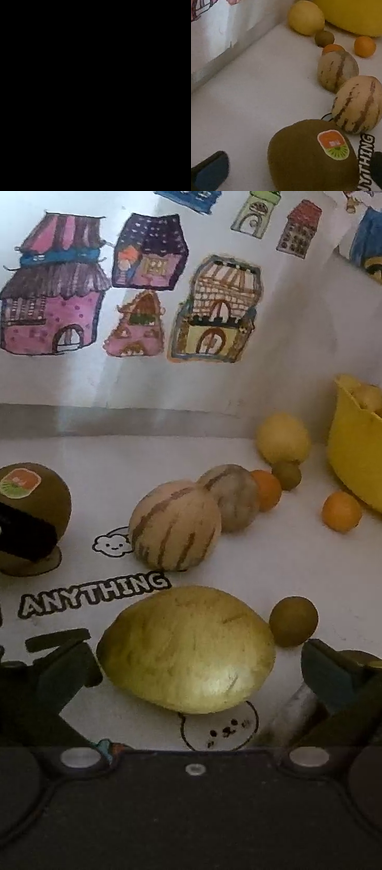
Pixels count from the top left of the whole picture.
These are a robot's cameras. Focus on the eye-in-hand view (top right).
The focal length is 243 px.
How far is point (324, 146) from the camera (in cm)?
13.9
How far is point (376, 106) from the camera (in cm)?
20.5
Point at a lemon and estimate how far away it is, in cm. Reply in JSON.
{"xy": [306, 18], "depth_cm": 36.2}
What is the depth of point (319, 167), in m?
0.133
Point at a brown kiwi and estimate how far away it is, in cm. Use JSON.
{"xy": [313, 166], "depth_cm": 13.3}
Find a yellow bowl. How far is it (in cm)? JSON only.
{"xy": [359, 9], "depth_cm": 38.0}
